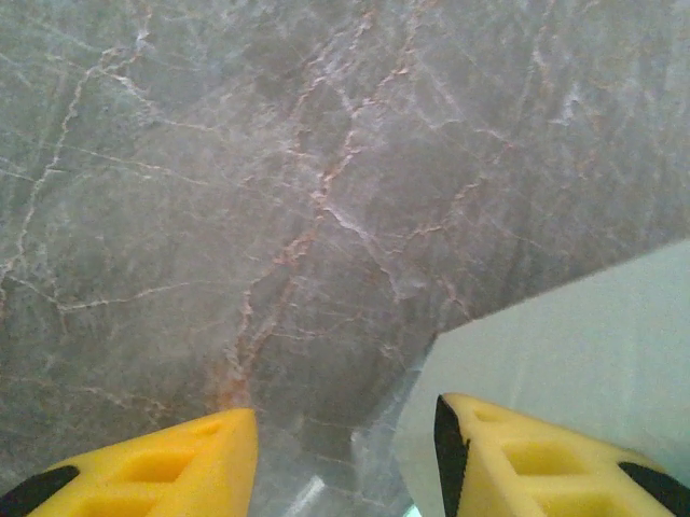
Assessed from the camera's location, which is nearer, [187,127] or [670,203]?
[187,127]

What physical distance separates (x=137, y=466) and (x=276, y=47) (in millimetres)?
111

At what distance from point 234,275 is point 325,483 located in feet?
0.213

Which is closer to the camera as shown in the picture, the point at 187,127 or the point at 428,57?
the point at 187,127

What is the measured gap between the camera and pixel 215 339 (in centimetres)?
10.7

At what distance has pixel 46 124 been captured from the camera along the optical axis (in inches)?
3.61

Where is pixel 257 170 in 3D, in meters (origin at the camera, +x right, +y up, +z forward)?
(-0.023, 0.025, 0.117)

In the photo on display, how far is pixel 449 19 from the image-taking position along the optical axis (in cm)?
16.4

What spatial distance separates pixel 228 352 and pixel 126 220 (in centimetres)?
4.1

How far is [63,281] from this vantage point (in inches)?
3.59

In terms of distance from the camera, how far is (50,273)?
0.295 ft

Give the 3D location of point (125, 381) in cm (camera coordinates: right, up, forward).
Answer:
(-4.9, -2.8, 9.6)

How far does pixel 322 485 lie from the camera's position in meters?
0.120

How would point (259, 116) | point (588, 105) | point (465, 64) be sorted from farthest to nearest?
1. point (588, 105)
2. point (465, 64)
3. point (259, 116)

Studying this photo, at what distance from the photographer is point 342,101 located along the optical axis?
134 millimetres

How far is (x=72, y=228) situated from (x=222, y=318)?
0.040 metres

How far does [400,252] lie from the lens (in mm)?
142

